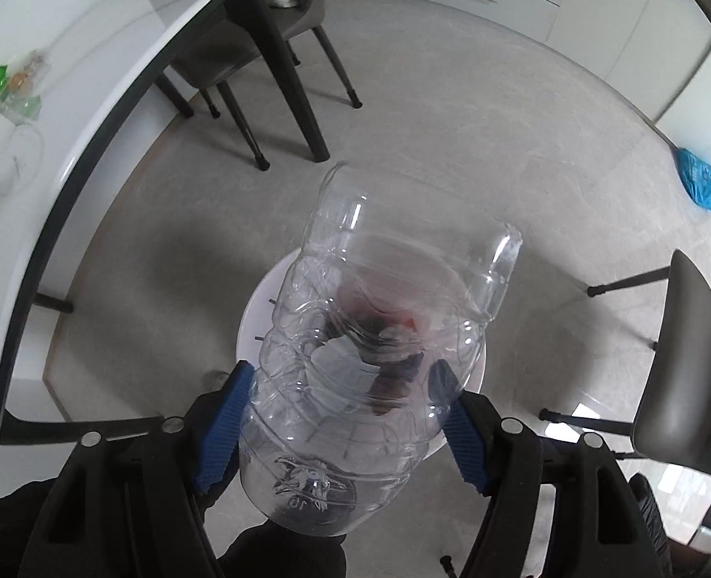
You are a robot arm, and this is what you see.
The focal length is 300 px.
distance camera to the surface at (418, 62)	40.4 in
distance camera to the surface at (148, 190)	39.0 in
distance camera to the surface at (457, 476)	28.4 in
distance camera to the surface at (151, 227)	37.4 in
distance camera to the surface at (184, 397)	32.1 in
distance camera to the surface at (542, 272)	32.2 in
